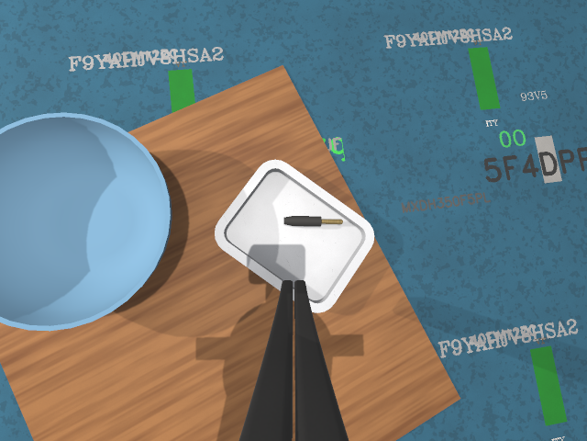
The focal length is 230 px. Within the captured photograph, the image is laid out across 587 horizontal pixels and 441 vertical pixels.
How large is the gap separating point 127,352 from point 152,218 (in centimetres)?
10.4

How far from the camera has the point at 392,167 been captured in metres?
0.207

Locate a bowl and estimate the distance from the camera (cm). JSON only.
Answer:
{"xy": [76, 220], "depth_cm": 18.1}

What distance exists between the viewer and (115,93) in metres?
0.197

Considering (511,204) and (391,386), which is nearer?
(391,386)

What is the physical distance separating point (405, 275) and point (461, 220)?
0.072 metres

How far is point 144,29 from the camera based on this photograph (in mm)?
204

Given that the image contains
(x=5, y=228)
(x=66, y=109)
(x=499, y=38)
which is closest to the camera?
(x=5, y=228)

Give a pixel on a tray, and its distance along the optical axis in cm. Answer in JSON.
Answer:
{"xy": [294, 245], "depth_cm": 19.1}

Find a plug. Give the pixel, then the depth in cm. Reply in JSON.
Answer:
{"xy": [309, 220], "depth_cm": 18.5}

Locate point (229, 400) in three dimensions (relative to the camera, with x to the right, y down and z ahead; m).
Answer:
(-0.049, 0.139, 0.180)

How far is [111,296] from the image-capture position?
16.3 cm

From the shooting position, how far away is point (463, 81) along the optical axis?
0.219 metres

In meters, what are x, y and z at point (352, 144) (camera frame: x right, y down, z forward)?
(0.053, -0.067, 0.207)

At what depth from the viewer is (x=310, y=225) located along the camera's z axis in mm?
187

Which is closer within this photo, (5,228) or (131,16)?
(5,228)

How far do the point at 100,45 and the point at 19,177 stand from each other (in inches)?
5.01

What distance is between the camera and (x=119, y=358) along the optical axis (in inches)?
7.00

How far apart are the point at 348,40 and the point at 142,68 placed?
185 mm

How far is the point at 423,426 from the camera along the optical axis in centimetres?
18.9
